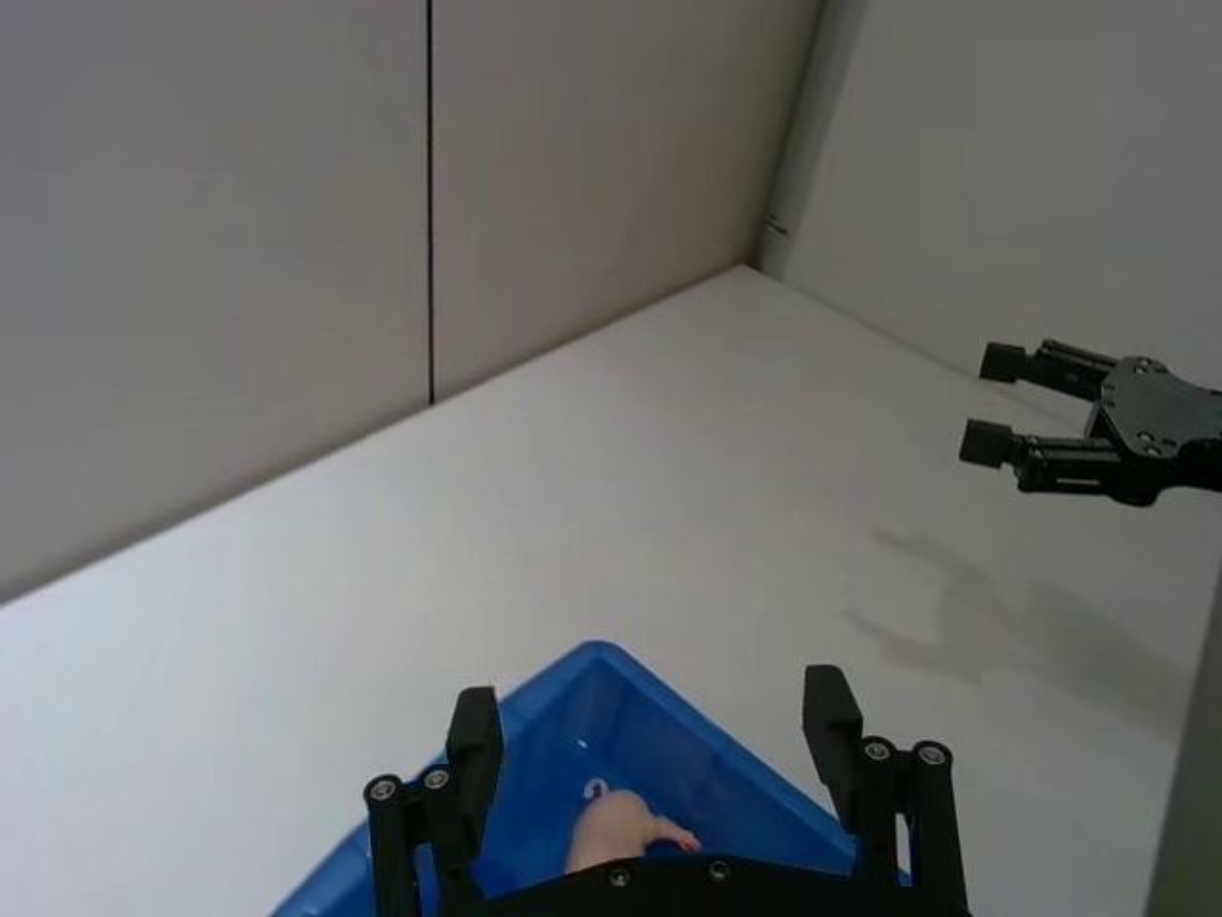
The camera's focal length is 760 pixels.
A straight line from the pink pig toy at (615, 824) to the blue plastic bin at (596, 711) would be 0.047 meters long.
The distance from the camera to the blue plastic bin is 0.332 meters.
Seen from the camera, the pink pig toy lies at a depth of 0.300 meters.
